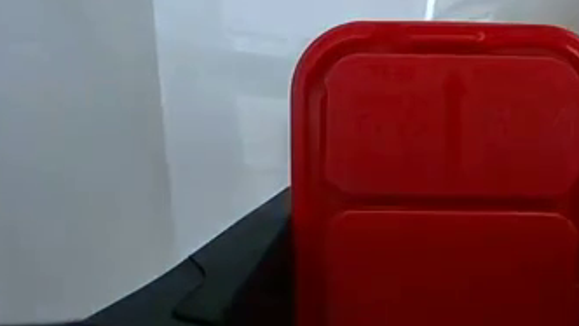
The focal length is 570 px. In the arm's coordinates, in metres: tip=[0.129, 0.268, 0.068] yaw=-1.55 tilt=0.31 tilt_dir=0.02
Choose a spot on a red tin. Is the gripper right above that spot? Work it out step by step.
Red tin: at (445, 220)
Going straight down, the gripper lands at: (428, 219)
Offset right in the picture ≈ 0.000 m
Offset up in the picture ≈ 0.006 m
Picture right, in the arm's axes = (cos(yaw), sin(yaw)) = (cos(-1.55), sin(-1.55)) = (0.021, -1.000)
Picture up, in the arm's axes = (-sin(yaw), cos(yaw)) = (1.000, 0.021)
Move = offset right · picture right + offset up · picture up = 0.000 · (0.021, -1.000) + 0.006 · (1.000, 0.021) = (0.006, 0.000) m
Target = tip + move = (0.129, 0.268) + (0.006, 0.000) = (0.135, 0.268) m
Length of the move = √(0.006² + 0.000²) = 0.006 m
Lined up (within 0.02 m)? 0.006 < 0.02, so yes
